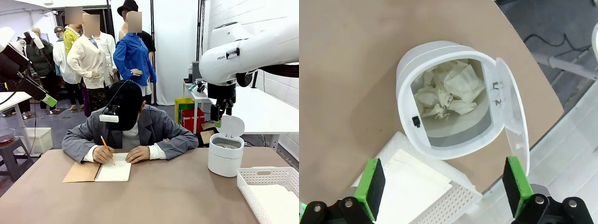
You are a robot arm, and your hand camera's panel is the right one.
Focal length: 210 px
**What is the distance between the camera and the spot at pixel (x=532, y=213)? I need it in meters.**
It's about 0.082 m away.

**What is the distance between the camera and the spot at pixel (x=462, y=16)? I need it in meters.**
It's about 0.332 m away.

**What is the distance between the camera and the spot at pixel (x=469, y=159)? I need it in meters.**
It's about 0.457 m away.

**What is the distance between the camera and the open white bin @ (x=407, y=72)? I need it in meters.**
It's about 0.231 m away.

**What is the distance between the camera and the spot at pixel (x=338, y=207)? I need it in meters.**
It's about 0.090 m away.

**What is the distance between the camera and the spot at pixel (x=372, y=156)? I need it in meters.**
It's about 0.395 m away.

